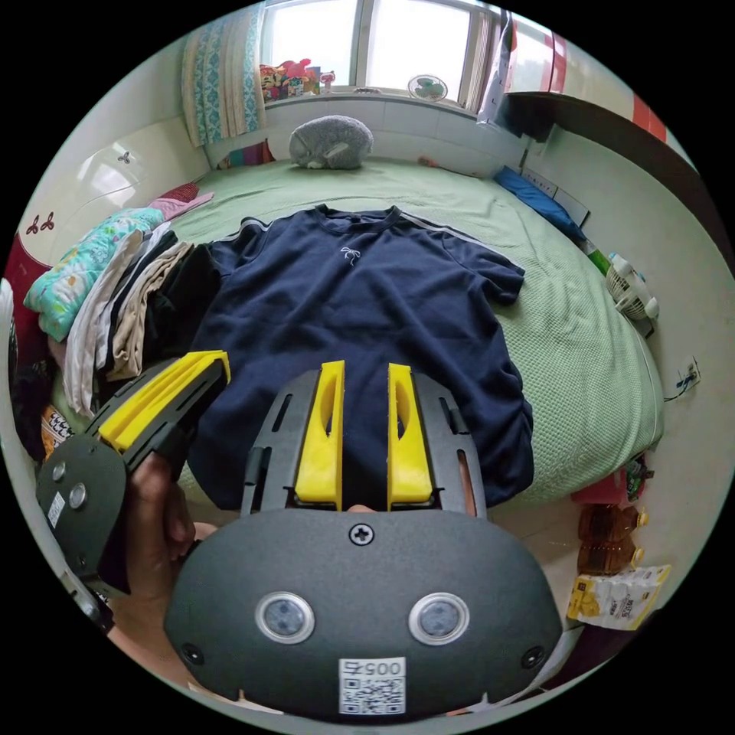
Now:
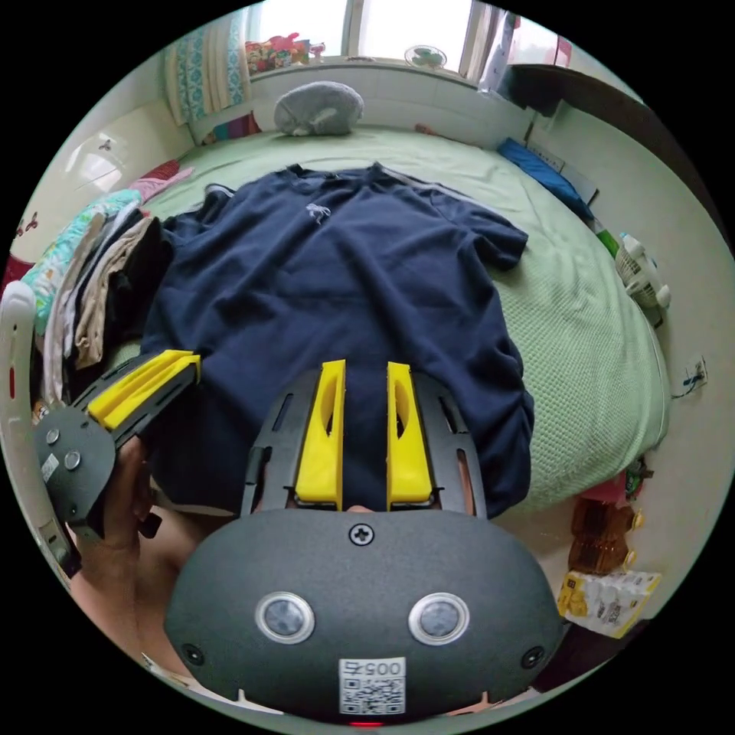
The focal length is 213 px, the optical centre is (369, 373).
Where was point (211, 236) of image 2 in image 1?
[255, 268]
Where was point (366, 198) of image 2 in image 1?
[388, 241]
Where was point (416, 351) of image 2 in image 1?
[440, 377]
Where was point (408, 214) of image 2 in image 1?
[425, 257]
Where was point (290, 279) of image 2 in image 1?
[334, 314]
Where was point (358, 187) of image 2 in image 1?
[381, 231]
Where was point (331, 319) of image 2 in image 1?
[372, 349]
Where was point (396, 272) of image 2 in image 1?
[421, 310]
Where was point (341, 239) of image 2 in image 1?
[373, 280]
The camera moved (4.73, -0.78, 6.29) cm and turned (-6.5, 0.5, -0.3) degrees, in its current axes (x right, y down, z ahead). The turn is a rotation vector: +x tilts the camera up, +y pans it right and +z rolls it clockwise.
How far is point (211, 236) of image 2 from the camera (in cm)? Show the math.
In image 1: (255, 268)
Lens distortion: too large to triangulate
Estimated depth ~ 26.0 cm
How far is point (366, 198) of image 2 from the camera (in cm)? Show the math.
In image 1: (388, 241)
Lens distortion: too large to triangulate
Estimated depth ~ 33.6 cm
